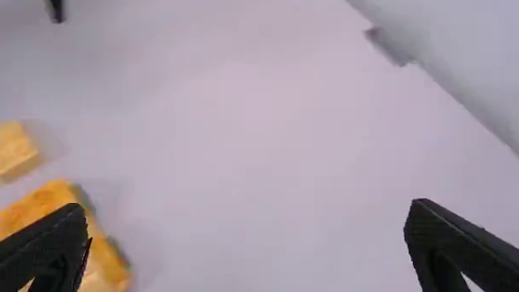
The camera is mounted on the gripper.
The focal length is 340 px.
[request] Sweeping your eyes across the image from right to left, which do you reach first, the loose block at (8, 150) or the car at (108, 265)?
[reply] the car
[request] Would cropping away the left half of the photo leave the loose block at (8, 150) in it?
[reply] no
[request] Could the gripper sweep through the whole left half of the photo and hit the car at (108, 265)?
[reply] yes
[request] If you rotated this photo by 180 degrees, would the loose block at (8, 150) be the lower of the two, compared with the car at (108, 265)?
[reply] yes
